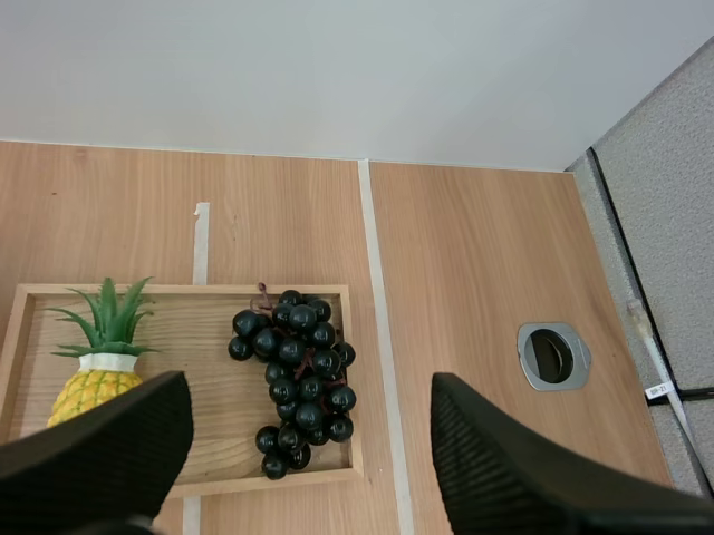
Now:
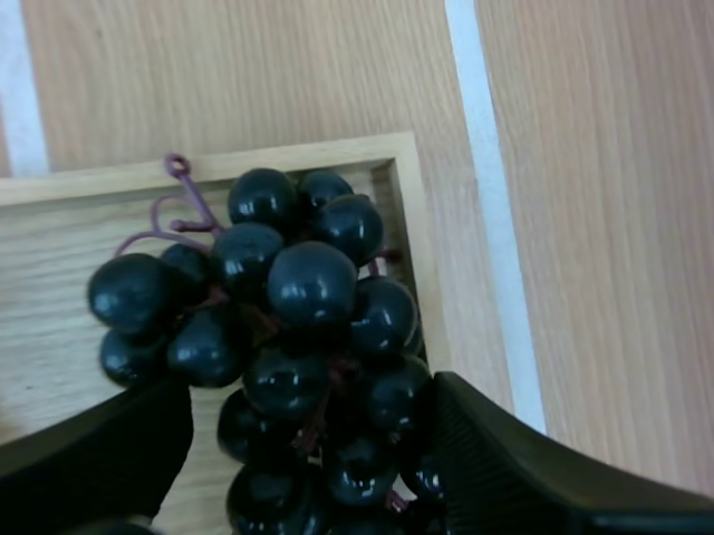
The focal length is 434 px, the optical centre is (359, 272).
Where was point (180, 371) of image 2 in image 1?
[257, 347]
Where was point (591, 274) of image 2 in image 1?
[423, 352]
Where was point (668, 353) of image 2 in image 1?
hidden
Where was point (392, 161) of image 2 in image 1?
[339, 294]
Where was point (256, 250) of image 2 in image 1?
[287, 310]
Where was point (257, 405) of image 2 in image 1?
[287, 357]
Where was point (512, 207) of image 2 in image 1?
[389, 320]
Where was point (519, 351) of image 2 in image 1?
[389, 381]
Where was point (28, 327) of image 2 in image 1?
[190, 341]
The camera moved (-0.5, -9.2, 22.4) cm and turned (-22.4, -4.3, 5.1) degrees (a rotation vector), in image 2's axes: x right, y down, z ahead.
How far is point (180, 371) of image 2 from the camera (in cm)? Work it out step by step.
Match in image 1: (257, 347)
Lens distortion: small
Without the rotation = (257, 347) rotated by (22.4, 4.3, -5.1) degrees = (290, 183)
Shift in y = 183 − 371 = -188 px
Pixels from centre = 183 − 272 = -89 px
Depth = (focal length × move down − pixels from centre × move ahead) ÷ shift = (434 × (-9.2) − (-89) × 22.4) ÷ (-188) = (-3992.8 − (-1993.6)) ÷ (-188) = -1999.2 ÷ (-188) = 10.6 cm
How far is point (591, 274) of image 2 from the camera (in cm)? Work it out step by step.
Match in image 1: (423, 352)
Lens distortion: small
Without the rotation = (423, 352) rotated by (22.4, 4.3, -5.1) degrees = (457, 172)
Shift in x = 457 − 591 = -134 px
Pixels from centre = 457 − 359 = 98 px
Depth = (focal length × move right − pixels from centre × move ahead) ÷ shift = (434 × (-0.5) − 98 × 22.4) ÷ (-134) = (-217 − 2195.2) ÷ (-134) = -2412.2 ÷ (-134) = 18.0 cm
